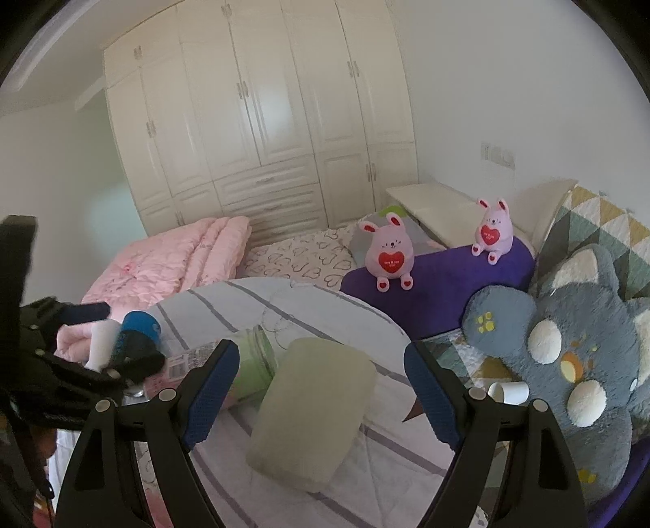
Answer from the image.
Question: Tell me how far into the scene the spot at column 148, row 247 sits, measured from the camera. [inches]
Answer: About 48.2 in

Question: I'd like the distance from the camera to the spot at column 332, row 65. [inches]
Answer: About 50.0 in

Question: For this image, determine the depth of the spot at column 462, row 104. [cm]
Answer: About 89.2 cm

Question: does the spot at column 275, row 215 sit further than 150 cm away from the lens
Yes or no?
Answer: Yes

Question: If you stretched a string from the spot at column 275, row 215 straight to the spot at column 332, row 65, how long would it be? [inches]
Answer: About 48.7 in

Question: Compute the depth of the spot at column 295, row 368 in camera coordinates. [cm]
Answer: About 16.8 cm

